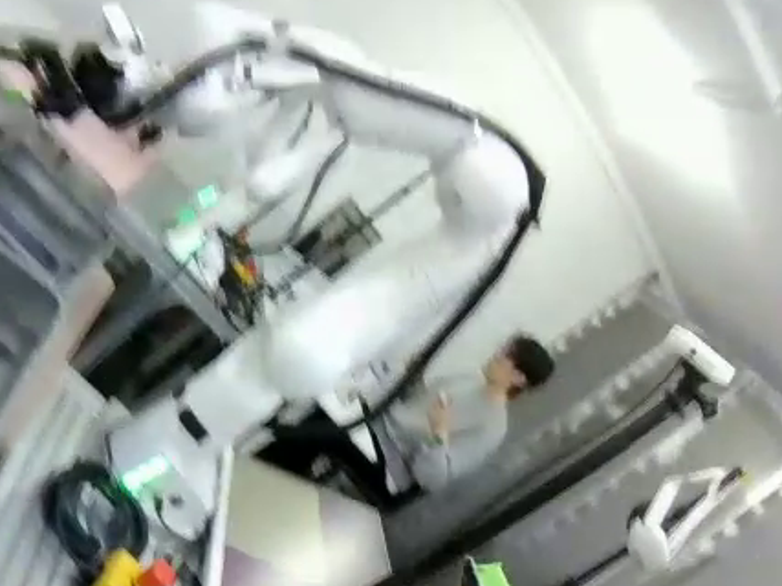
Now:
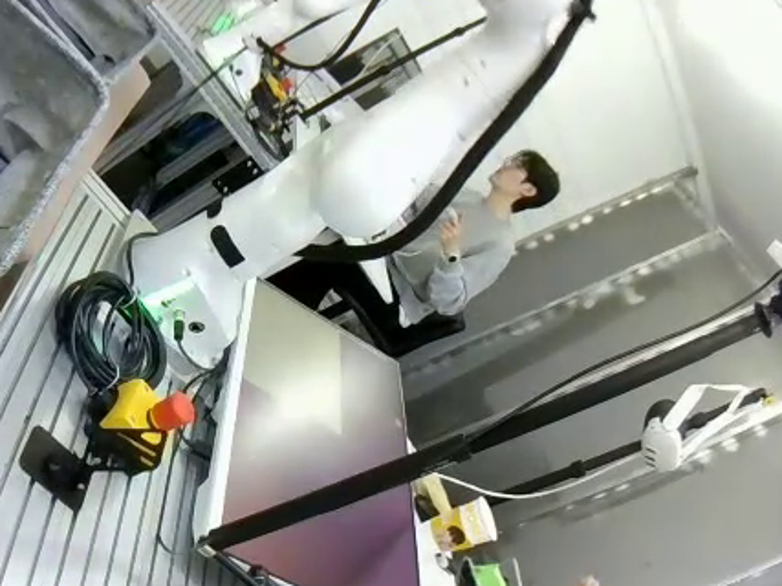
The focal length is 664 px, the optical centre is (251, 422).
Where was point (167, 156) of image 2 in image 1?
[150, 347]
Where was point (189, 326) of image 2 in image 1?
[168, 500]
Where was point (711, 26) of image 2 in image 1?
[646, 125]
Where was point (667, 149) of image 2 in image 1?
[627, 259]
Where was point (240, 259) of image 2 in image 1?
[206, 434]
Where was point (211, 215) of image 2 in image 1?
[177, 398]
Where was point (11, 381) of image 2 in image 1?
[5, 561]
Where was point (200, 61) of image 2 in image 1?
[168, 256]
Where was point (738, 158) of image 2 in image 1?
[694, 249]
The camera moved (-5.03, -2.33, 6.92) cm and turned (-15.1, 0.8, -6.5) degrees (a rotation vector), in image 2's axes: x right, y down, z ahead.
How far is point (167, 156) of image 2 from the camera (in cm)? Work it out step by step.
Match in image 1: (150, 347)
Lens distortion: too large to triangulate
Estimated depth ≈ 236.9 cm
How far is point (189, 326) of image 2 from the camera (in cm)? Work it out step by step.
Match in image 1: (168, 500)
Lens distortion: small
With the camera's turn undone = (168, 500) rotated by (15.1, -0.8, 6.5) degrees = (160, 314)
Shift in x = 160 - 189 = -29 px
Pixels from centre = 160 - 251 = -91 px
Depth = (focal length × move right - pixels from centre × move ahead) / shift = (664 × (-5.03) - (-91) × 6.92) / (-29) = (-3339.92 - (-629.72)) / (-29) = -2710.2 / (-29) = 93.5 cm
